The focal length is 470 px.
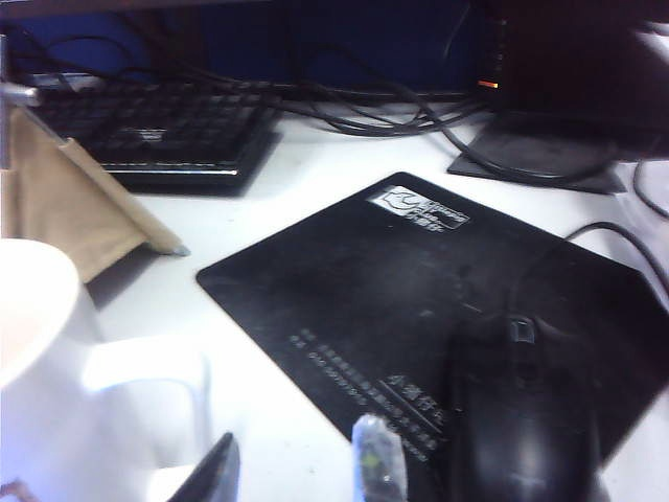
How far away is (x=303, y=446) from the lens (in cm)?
22.5

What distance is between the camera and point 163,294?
0.316 metres

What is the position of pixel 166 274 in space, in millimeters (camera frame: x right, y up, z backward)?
(-121, -17, -332)

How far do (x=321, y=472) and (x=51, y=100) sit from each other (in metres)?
0.469

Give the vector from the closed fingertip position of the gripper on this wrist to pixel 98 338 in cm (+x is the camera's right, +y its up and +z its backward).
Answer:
(-6.6, 0.9, -5.3)

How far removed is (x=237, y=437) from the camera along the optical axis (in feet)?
0.755

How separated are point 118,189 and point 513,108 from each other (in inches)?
12.95

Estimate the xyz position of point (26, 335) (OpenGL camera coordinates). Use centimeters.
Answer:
(-10.6, -2.9, -16.1)

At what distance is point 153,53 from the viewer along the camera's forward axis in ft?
1.673

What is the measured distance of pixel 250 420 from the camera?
0.776ft

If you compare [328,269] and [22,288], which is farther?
[328,269]

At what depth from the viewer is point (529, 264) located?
31.4cm

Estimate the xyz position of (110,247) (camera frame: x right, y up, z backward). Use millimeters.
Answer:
(-143, 1, -298)

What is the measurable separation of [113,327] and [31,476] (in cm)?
17.9

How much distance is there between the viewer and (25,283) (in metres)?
0.156

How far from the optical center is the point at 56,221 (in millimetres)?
262

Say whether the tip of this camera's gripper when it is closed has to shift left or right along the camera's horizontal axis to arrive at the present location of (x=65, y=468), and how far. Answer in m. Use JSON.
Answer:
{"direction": "left", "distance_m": 0.069}

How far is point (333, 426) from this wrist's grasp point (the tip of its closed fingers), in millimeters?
144

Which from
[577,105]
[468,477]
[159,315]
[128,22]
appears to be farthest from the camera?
[128,22]

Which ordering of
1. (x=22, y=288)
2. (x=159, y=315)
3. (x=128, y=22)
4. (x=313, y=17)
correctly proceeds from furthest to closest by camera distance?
(x=313, y=17) > (x=128, y=22) > (x=159, y=315) > (x=22, y=288)

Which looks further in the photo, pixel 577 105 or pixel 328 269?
pixel 577 105

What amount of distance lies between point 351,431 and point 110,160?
0.313 metres

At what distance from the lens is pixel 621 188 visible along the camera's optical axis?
1.212 ft

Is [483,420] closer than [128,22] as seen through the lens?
Yes

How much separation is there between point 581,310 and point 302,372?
0.541ft

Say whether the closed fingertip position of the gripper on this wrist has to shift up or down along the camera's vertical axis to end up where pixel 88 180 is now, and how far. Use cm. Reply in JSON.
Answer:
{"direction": "up", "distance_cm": 7.6}

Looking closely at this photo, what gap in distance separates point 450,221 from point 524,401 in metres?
0.186
